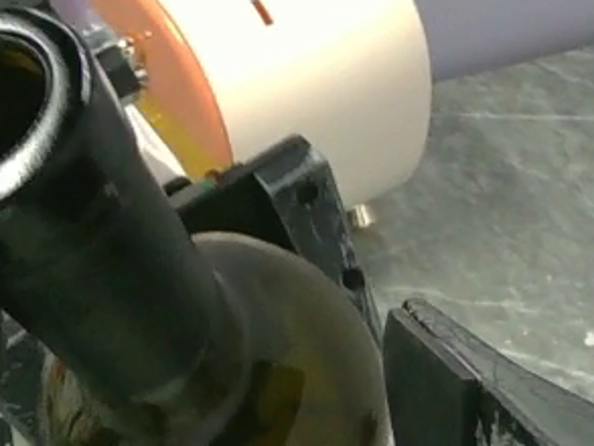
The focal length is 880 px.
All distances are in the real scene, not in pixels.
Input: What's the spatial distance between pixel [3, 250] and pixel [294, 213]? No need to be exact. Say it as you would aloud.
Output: eighteen centimetres
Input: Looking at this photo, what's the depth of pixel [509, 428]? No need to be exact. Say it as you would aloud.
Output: nine centimetres
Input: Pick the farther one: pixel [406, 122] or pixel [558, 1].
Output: pixel [558, 1]
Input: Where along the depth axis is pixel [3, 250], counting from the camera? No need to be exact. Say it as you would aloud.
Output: ten centimetres
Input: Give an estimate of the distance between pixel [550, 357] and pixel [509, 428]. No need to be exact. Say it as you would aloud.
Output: sixty-one centimetres
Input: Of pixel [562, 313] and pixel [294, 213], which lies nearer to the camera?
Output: pixel [294, 213]
